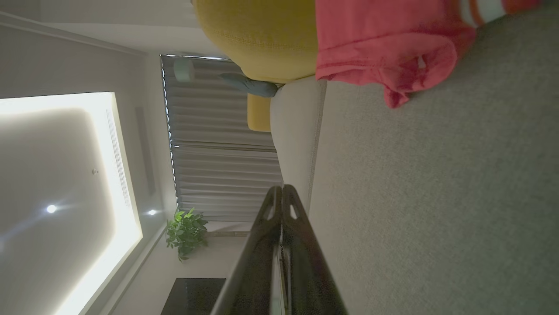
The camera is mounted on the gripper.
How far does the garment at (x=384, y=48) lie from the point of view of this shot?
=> Approx. 13 cm.
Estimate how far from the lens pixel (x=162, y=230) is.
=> Approx. 407 cm.
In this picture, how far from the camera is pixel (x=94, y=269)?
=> Approx. 267 cm.
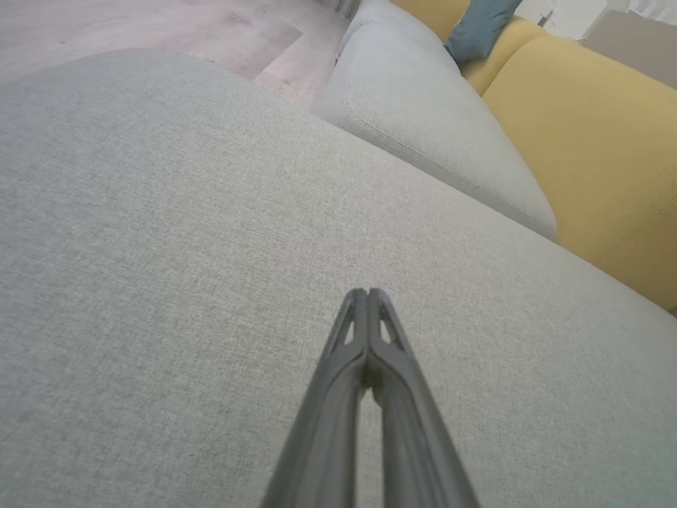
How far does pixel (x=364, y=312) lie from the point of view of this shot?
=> Approx. 9 cm.
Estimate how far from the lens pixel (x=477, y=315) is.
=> Approx. 27 cm.
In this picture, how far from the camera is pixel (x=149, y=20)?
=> Approx. 129 cm.
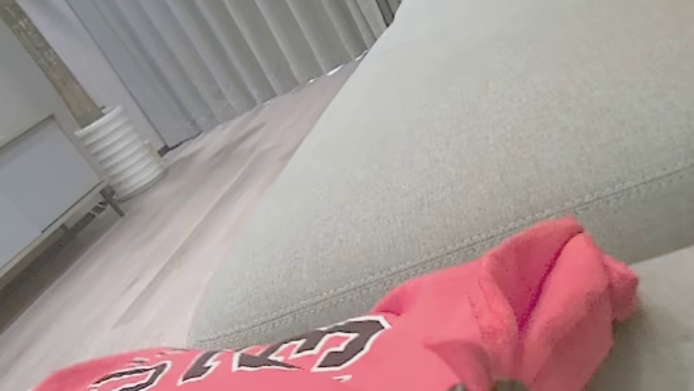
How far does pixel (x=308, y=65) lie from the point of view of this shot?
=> Approx. 389 cm.
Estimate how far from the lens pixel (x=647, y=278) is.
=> Approx. 24 cm.
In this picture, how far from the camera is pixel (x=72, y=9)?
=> Approx. 412 cm.
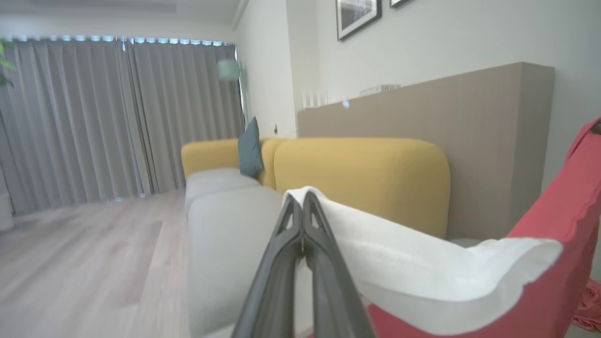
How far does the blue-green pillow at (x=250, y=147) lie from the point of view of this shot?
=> Approx. 193 cm.
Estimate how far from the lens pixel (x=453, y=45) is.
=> Approx. 101 cm.
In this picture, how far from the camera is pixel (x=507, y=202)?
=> Approx. 70 cm.
